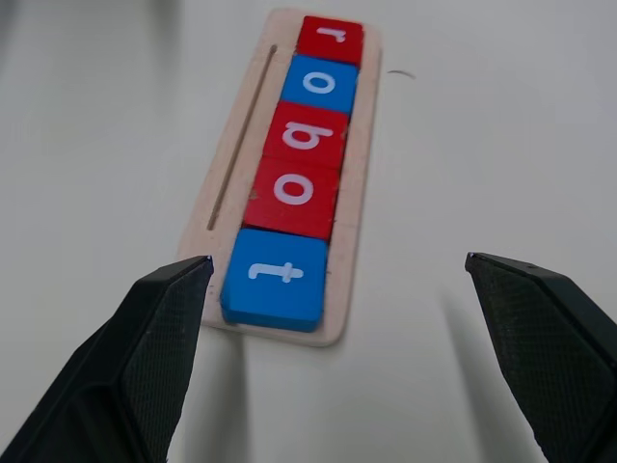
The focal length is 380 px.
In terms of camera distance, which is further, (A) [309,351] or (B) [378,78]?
(B) [378,78]

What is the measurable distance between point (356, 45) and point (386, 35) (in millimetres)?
25

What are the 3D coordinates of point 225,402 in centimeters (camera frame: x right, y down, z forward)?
(-2.4, 5.2, 11.4)

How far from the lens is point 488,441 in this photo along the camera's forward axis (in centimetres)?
11.6

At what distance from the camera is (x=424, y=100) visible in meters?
0.180

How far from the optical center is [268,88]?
0.167 metres

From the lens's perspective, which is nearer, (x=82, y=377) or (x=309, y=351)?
(x=82, y=377)

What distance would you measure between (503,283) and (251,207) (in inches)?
3.30

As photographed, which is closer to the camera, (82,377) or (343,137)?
(82,377)

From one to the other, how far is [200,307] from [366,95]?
0.127m

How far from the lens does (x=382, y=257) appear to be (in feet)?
0.460

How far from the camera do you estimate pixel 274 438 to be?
11.2 cm

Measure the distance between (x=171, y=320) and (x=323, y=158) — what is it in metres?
0.095

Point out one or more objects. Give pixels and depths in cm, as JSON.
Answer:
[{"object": "thin groove", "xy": [241, 134], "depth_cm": 15.5}]

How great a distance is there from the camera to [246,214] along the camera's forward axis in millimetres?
135

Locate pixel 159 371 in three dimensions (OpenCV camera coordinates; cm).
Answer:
(-2.6, 2.5, 6.8)

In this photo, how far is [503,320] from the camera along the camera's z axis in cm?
8.7

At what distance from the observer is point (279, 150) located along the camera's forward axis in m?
0.149
